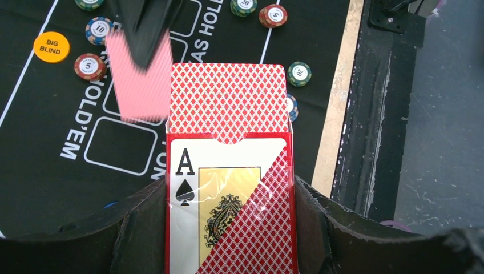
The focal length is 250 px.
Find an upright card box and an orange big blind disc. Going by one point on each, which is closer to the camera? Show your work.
Upright card box: pixel (228, 211), depth ≈ 11.6 cm
Orange big blind disc: pixel (51, 47), depth ≈ 37.5 cm
Comparison: 11.6 < 37.5
Answer: upright card box
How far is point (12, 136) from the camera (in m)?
0.352
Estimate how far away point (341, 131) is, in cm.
41.7
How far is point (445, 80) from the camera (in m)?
0.450
